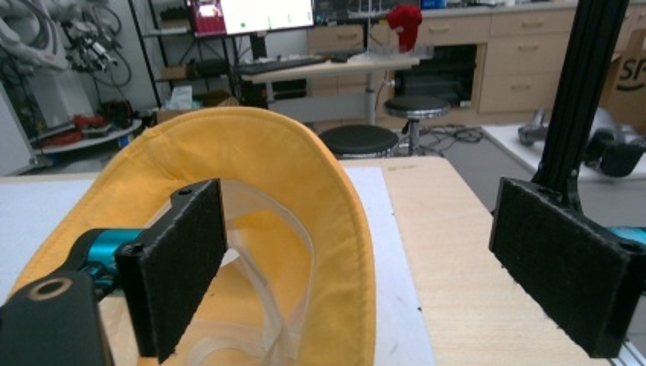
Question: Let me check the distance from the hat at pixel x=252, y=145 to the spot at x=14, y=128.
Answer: 2.643 m.

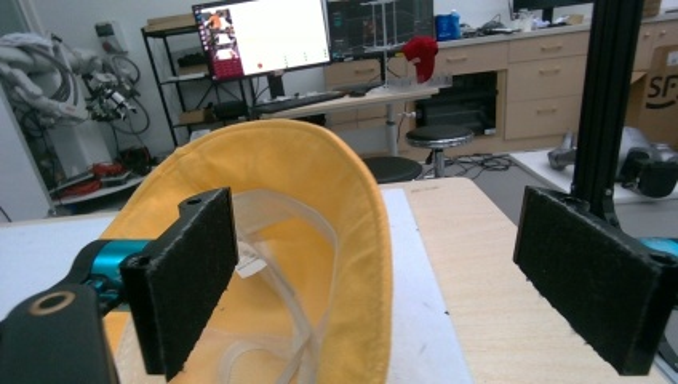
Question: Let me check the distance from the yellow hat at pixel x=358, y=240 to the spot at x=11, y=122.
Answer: 2.726 m.

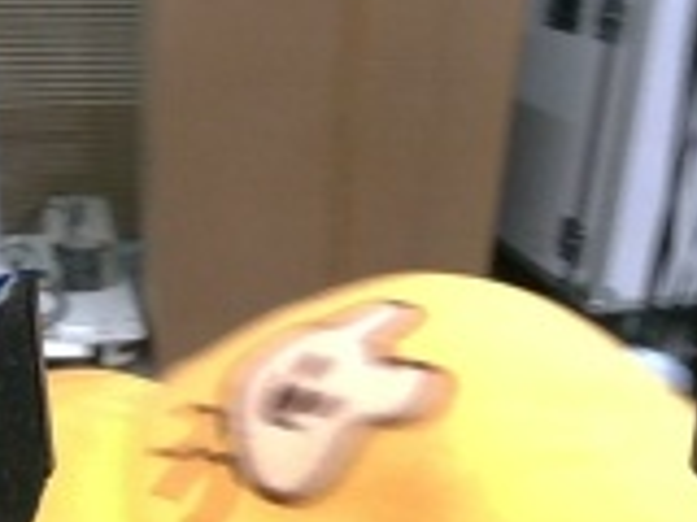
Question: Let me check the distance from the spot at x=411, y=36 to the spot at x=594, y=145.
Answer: 0.539 m.

